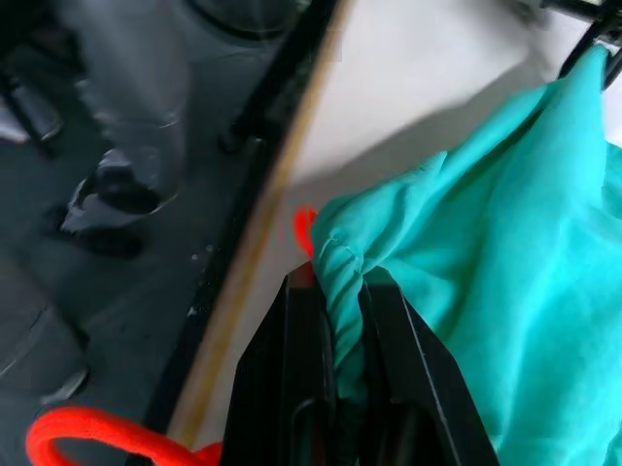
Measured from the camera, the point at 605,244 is 12 cm away.
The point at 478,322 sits 10 cm from the camera.
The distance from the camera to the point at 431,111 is 20 cm.
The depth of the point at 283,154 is 16 cm.
